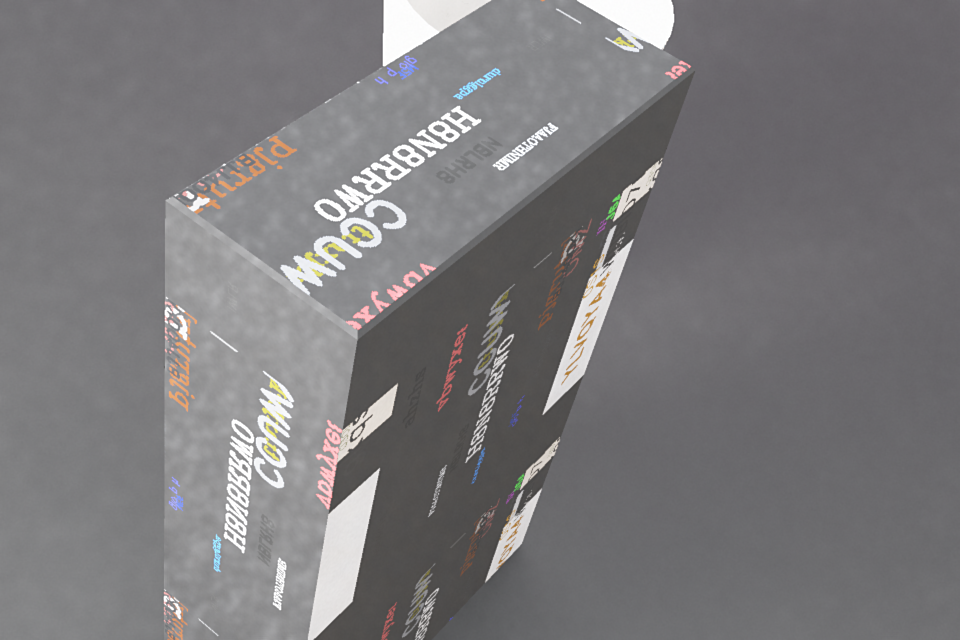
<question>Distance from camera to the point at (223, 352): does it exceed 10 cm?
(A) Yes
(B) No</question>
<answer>A</answer>
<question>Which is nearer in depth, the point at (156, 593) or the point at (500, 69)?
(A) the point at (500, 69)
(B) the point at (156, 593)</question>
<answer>A</answer>
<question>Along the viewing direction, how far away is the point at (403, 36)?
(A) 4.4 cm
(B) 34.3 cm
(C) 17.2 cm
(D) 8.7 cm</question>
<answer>B</answer>
